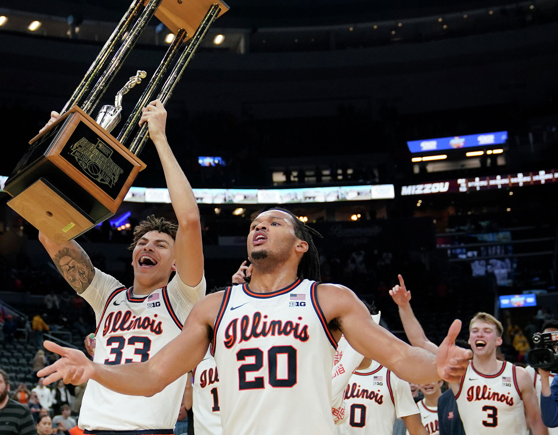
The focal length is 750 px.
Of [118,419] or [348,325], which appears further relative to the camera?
[118,419]

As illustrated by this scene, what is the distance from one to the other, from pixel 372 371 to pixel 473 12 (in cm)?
2760

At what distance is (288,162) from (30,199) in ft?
91.7

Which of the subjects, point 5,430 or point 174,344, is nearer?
point 174,344

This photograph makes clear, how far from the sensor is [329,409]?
11.0 feet

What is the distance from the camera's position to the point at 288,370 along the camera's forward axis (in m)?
3.29

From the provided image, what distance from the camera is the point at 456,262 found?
94.5 feet

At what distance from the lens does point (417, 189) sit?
30995 millimetres

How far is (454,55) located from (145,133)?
28.1 m

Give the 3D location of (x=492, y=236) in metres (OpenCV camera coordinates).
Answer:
(8.44, 0.75, 29.34)

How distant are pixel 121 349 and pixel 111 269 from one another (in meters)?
23.3

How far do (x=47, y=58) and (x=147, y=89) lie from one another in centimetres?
2627

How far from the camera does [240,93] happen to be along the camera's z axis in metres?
33.3

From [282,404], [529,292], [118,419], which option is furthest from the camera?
[529,292]

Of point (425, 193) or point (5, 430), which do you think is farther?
point (425, 193)

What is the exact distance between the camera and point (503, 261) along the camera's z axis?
28343mm

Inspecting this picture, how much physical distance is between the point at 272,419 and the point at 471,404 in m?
3.44

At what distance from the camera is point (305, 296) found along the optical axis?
137 inches

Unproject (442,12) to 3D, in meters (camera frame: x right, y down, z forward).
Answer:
(7.13, -8.95, 32.45)

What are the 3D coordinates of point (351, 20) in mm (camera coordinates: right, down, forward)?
(3115, -8492, 32079)

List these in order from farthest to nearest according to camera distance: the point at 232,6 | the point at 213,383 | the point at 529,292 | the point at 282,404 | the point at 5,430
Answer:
1. the point at 232,6
2. the point at 529,292
3. the point at 5,430
4. the point at 213,383
5. the point at 282,404

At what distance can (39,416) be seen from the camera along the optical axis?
12951 millimetres

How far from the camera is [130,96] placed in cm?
3272
